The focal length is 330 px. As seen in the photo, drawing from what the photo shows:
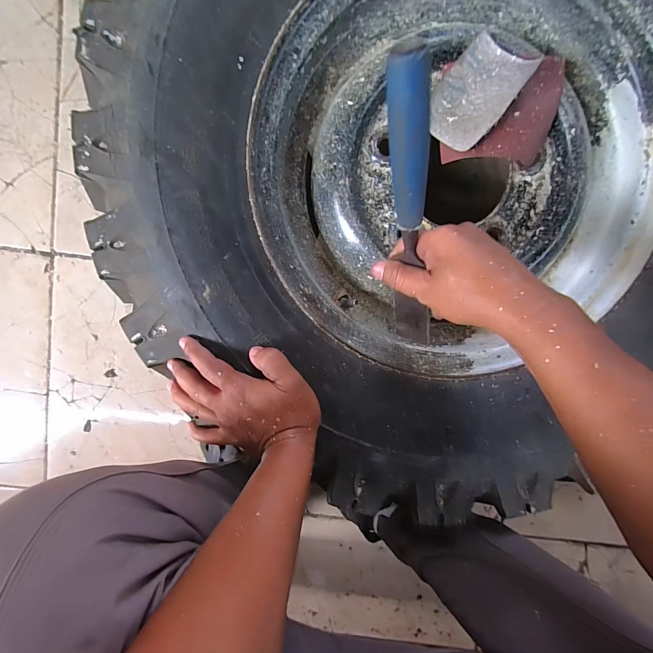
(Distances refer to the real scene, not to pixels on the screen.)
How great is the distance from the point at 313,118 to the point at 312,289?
0.198 m

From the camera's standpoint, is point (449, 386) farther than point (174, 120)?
Yes

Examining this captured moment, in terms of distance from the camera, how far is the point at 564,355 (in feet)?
0.671

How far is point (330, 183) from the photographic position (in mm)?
352

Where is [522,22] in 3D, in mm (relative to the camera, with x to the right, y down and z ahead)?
(218, -338, 362)

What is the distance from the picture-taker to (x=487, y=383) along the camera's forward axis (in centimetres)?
36.1

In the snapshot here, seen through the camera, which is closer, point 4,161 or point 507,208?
point 507,208

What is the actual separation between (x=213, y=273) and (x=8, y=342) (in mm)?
467

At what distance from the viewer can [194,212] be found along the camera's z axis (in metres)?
0.309

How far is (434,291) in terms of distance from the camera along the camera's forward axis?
0.254m

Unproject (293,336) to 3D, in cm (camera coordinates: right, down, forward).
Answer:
(-3.4, 1.1, 33.7)

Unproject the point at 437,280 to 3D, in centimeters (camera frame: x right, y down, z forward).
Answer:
(8.5, -3.5, 24.9)

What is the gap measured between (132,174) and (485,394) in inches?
16.56

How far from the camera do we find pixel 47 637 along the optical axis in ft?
0.448

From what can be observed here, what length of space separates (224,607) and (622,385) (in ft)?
0.840

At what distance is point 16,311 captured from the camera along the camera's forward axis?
1.719ft

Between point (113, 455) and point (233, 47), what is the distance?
1.989 feet

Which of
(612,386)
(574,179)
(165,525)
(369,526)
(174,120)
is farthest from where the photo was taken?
(369,526)

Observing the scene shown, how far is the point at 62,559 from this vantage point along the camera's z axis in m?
0.155

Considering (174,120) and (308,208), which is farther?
(308,208)

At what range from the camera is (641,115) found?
34.7cm

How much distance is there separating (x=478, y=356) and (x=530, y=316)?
168 millimetres

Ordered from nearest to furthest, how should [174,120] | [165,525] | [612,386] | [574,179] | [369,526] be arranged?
[612,386] < [165,525] < [174,120] < [574,179] < [369,526]
